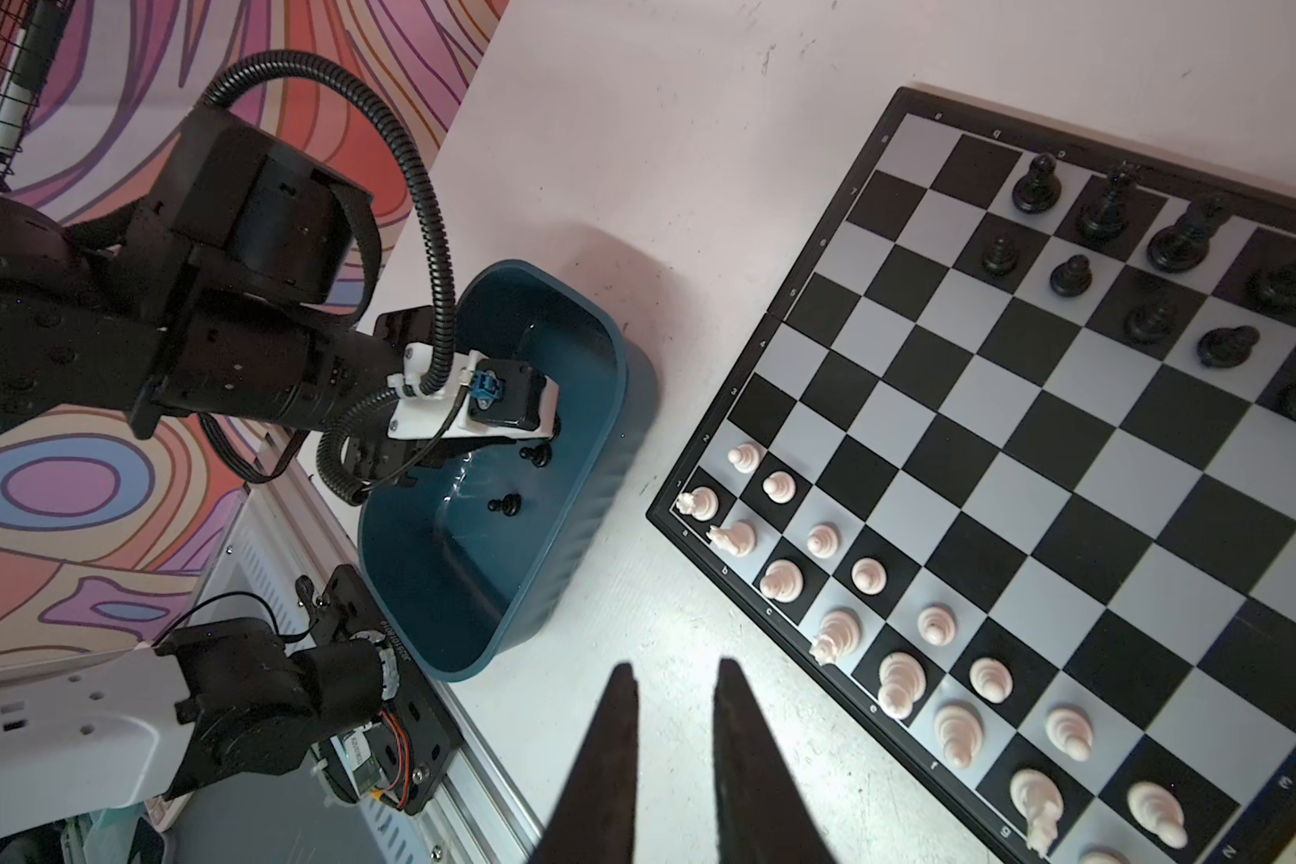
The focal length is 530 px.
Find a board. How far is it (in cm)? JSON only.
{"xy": [1197, 561], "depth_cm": 21.6}
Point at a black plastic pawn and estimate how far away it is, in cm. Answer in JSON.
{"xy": [1070, 277], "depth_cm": 23.9}
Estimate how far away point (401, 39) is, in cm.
53.1
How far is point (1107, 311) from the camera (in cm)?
24.3
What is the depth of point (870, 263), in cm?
29.9
